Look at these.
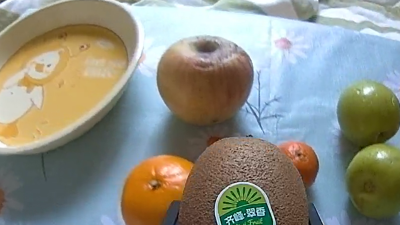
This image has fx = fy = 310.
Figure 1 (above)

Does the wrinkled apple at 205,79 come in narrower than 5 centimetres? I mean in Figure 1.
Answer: no
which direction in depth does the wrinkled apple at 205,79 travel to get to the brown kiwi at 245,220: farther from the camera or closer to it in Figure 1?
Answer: closer
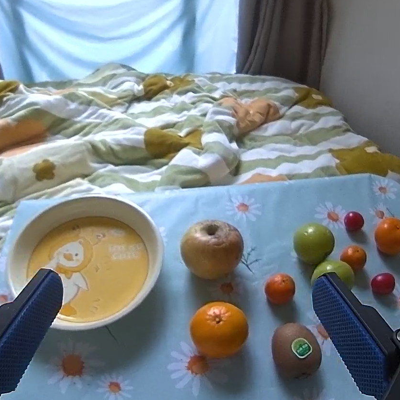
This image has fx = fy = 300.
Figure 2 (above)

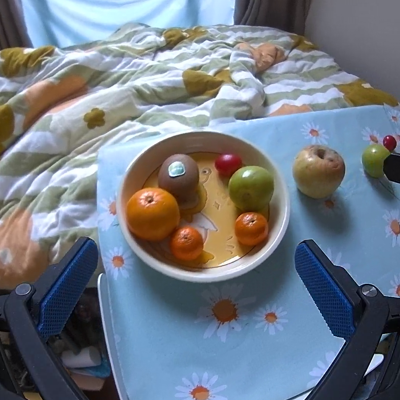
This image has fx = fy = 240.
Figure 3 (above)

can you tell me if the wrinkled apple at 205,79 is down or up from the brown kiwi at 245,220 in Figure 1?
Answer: up
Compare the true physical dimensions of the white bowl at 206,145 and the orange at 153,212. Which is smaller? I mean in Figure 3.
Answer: orange
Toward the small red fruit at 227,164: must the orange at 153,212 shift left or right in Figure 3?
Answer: right
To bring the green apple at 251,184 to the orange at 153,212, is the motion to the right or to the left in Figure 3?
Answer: left
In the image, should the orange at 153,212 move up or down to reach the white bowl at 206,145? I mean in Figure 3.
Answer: up
